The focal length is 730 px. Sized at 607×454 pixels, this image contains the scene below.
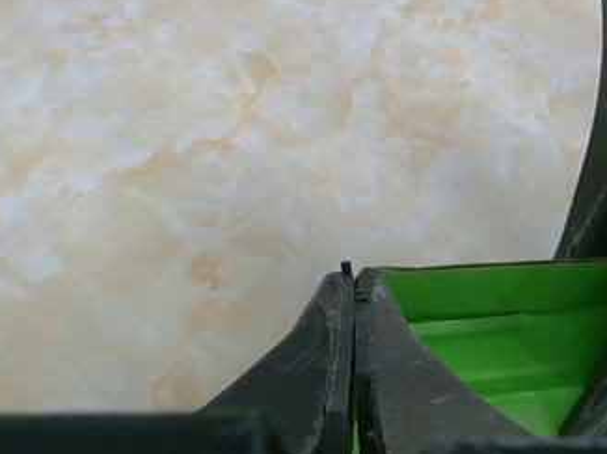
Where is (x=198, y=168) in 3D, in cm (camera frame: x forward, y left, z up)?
(28.7, 4.1, 2.3)

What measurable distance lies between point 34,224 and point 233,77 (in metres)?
0.11

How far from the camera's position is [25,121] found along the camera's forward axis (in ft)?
0.94

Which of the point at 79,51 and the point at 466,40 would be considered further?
the point at 466,40

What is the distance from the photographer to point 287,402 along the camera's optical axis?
84mm

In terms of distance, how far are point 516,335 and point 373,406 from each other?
0.09 meters

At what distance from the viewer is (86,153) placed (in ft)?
0.93

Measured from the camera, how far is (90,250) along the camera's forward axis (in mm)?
257

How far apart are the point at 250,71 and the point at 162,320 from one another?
0.431 feet

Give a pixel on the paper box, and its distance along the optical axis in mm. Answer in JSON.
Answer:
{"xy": [527, 328], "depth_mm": 163}

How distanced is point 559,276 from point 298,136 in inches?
6.57

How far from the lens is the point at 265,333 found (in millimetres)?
250

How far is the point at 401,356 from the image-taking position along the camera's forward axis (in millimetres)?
99

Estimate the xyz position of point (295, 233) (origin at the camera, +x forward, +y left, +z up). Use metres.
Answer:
(0.277, 0.003, -0.002)

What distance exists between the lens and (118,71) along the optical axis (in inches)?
12.26

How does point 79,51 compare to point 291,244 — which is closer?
point 291,244

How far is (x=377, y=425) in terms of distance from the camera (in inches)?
2.99

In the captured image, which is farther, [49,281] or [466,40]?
[466,40]
